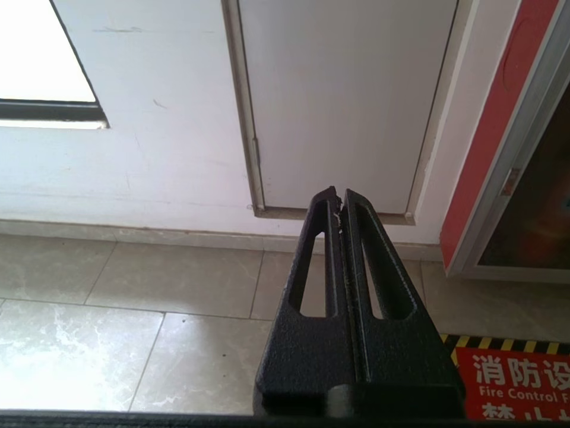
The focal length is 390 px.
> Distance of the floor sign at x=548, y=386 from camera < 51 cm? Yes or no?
no
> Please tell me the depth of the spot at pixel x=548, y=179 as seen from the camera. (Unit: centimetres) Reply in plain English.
Around 88.5 cm.
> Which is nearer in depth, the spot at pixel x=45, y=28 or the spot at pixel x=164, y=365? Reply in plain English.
The spot at pixel x=45, y=28.
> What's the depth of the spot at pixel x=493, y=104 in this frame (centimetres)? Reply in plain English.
Roughly 90.0 cm from the viewpoint.
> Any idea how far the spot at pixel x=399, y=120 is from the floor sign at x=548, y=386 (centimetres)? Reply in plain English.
That's roughly 89.1 cm.
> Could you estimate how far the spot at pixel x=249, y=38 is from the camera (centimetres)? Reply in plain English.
Its depth is about 95.0 cm.
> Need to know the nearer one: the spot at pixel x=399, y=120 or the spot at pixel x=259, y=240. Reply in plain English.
the spot at pixel x=399, y=120
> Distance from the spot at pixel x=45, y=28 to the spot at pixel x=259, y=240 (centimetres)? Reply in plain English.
That's roughly 88.4 cm.
